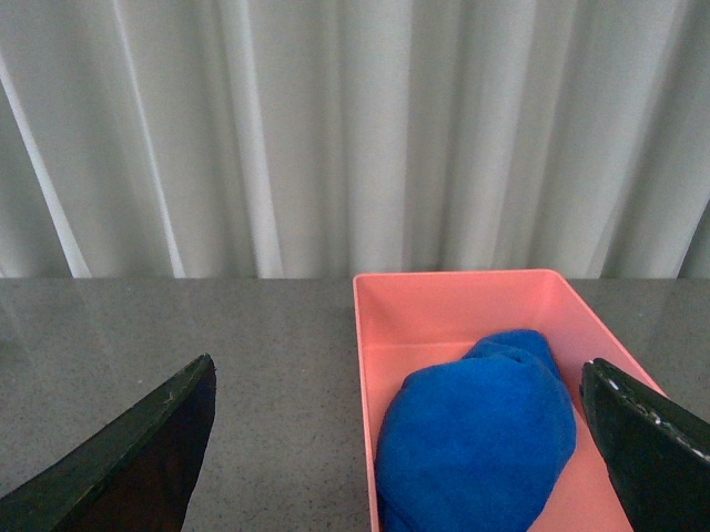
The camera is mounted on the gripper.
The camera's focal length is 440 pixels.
> Say the depth of the surface at (295,483). I need it in centimeters. Leave out the unit.
38.6
> The surface at (38,462) vs the blue towel seen at (476,432), which is nearer the lens?
blue towel seen at (476,432)
> How far back from the lens is the surface at (629,206) (centimeters)? Leave out the unit.
65.4
> Can you estimate how far the surface at (295,483) is from the blue towel seen at (476,432) (centimeters)? Leave out the unit.
16.4
> camera to the surface at (378,101) distance pls
I need it in centimeters. Leave out the unit.
56.0
> From this vantage point, how far off is the surface at (634,134) (centimeters)? Leave out the unit.
56.5
> distance camera the surface at (19,61)
I need it in centimeters. Leave out the unit.
53.4
> How far does the camera sit from the surface at (628,336) (centimeters)? Leave out the unit.
56.6
